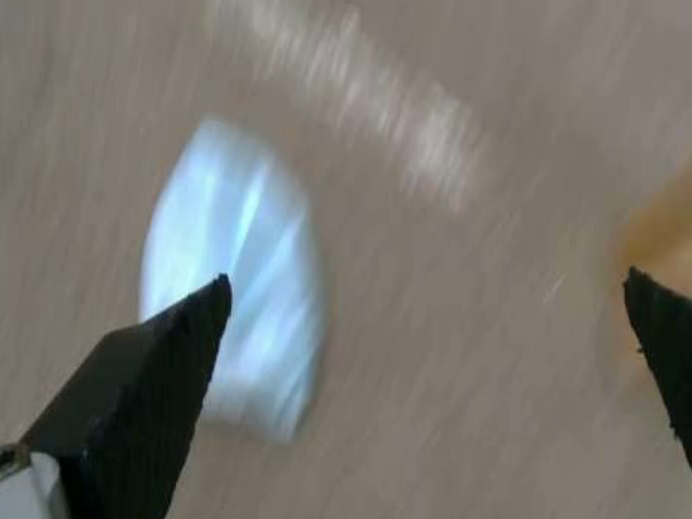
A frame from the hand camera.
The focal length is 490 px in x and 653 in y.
* **direct distance the surface at 490,30–the surface at 651,113:** 5.8 in
* **proximity winner the surface at 490,30 vs the surface at 369,256:** The surface at 369,256
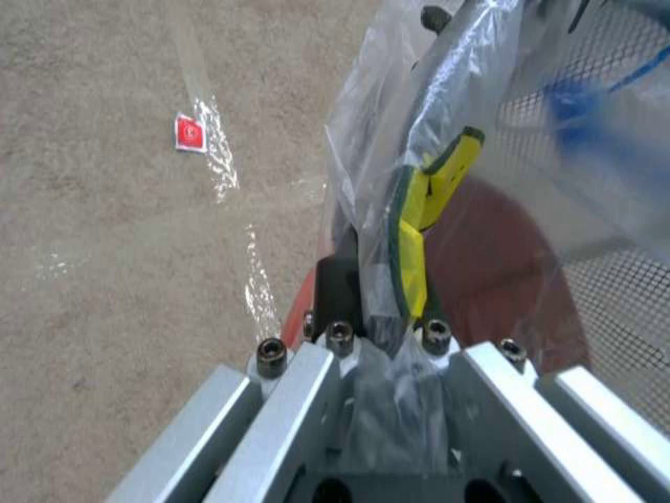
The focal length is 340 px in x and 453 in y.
* **direct distance the surface at 188,166–the bin at 502,279:** 19.3 in
* **proximity winner the surface at 188,166 vs the bin at 502,279:** The bin at 502,279
